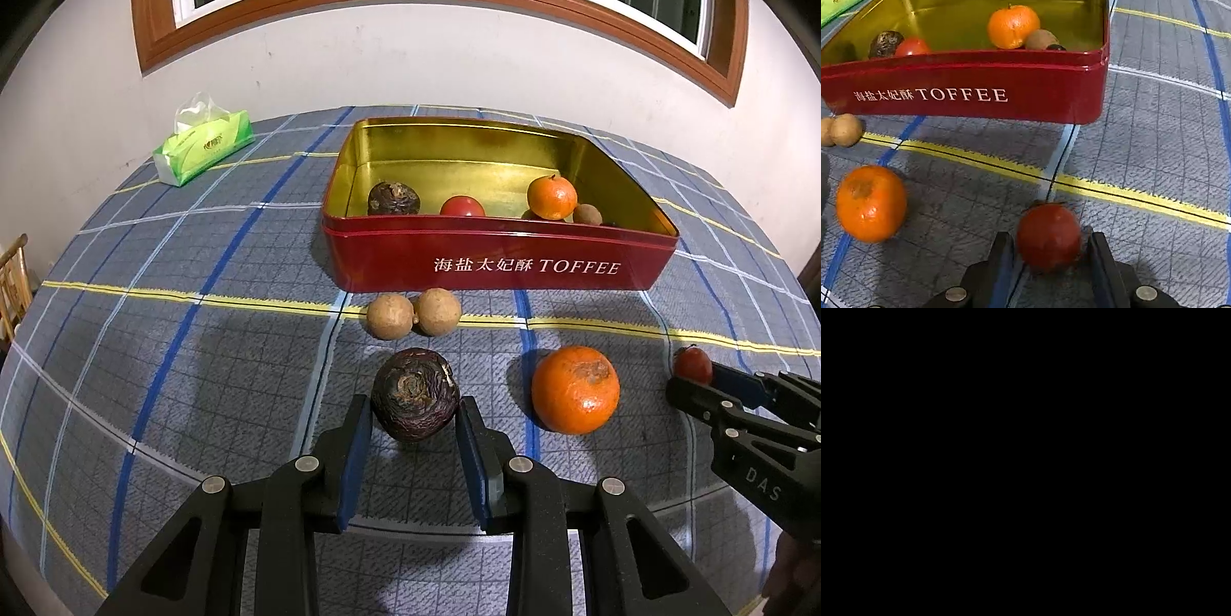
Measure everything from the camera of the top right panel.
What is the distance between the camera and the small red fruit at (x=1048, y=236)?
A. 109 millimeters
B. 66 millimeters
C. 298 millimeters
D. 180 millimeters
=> A
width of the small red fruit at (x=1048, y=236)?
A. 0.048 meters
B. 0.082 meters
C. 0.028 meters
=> C
